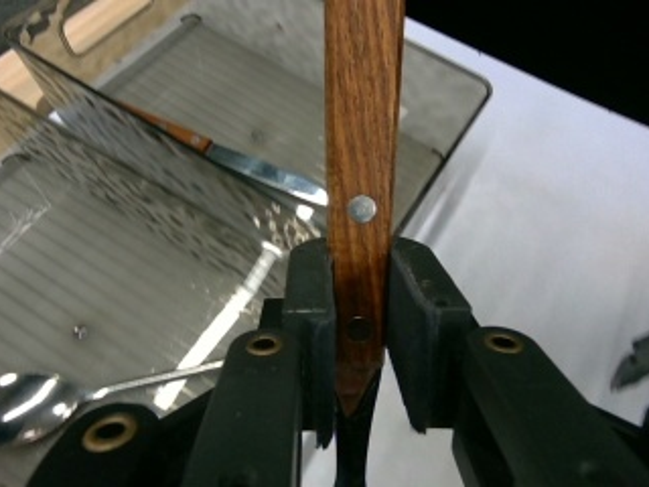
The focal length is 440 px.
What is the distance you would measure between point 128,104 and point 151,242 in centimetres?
12.1

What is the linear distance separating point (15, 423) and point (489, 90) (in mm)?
323

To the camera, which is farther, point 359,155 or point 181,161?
point 181,161

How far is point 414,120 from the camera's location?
0.335m

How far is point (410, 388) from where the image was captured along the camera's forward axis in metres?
0.079

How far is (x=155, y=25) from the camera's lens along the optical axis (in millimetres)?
355

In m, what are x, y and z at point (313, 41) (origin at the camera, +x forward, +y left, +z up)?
(0.331, 0.009, 0.152)

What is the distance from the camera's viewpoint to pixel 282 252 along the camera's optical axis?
0.263 metres

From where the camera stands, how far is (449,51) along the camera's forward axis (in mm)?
399

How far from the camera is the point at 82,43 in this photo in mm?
306

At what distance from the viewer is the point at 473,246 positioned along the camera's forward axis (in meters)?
0.312

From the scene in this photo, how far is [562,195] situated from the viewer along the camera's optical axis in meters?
0.338

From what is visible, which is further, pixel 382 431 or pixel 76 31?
pixel 76 31

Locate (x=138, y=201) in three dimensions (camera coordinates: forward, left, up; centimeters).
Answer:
(25.6, 10.9, 2.4)

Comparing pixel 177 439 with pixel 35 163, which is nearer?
pixel 177 439

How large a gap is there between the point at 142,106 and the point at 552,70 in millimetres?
910

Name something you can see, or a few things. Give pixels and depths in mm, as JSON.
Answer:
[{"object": "fork", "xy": [359, 153], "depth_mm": 78}]

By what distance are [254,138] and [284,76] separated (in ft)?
0.228
